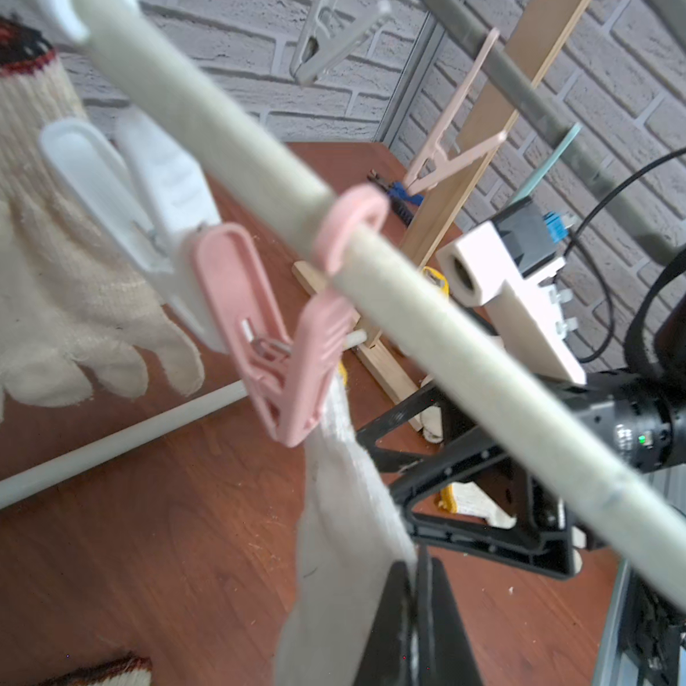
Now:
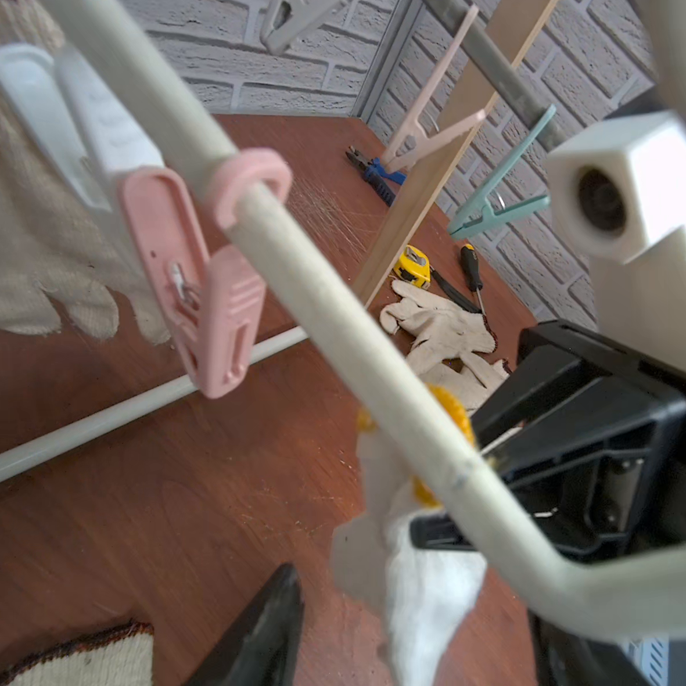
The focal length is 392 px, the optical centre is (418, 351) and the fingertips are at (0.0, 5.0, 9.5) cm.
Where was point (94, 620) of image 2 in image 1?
[93, 653]
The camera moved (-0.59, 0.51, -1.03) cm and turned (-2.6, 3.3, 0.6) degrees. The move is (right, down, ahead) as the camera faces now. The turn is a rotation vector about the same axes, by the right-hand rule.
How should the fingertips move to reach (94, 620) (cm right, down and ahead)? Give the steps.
In image 1: (93, 653)
Lens distortion: small
With the camera's turn undone = (93, 653) rotated by (2.6, -3.3, -0.6) degrees = (68, 643)
Disparity in x = 68 - 94 = -26 px
Pixels from centre = 68 - 418 = -350 px
Depth = (focal length * move right - pixels from centre * move ahead) / disparity = (392 * (-0.59) - (-350) * (-1.03)) / (-26) = (-231.28 - 360.5) / (-26) = -591.78 / (-26) = 22.8 cm
Right of the camera ≈ -18.9 cm
Down from the camera ≈ 14.7 cm
Offset = (right, down, depth) - fingertips = (-18.9, 14.7, 22.8) - (0.0, 5.0, 9.5) = (-18.9, 9.7, 13.3) cm
Between the fingers? no
